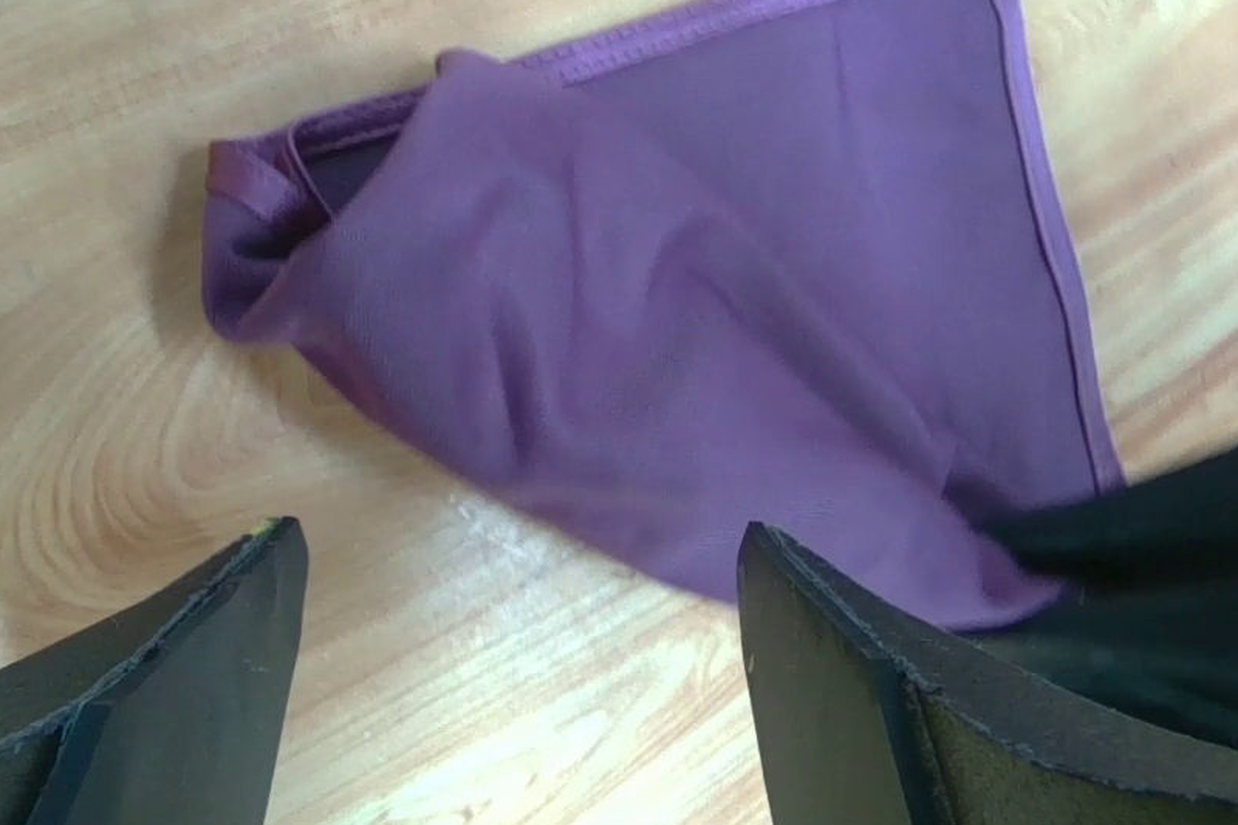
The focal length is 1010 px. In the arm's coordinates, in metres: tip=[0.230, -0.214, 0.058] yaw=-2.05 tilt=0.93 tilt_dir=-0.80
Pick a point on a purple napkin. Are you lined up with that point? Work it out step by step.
Purple napkin: at (667, 260)
Where the gripper would land, going straight down: (419, 516)
Gap right in the image ≈ 0.047 m
Gap up in the image ≈ 0.051 m
Image right, in the arm's axes = (cos(yaw), sin(yaw)) = (cos(-2.05), sin(-2.05)) = (-0.461, -0.887)
Image up, in the arm's axes = (-sin(yaw), cos(yaw)) = (0.887, -0.461)
Move = gap right × image right + gap up × image up = 0.047 × (-0.461, -0.887) + 0.051 × (0.887, -0.461) = (0.024, -0.065) m
Goal = tip + move = (0.230, -0.214) + (0.024, -0.065) = (0.254, -0.279) m
Length of the move = √(0.024² + (-0.065)²) = 0.069 m
Lined up (within 0.02 m)? 0.069 ≥ 0.02, so no
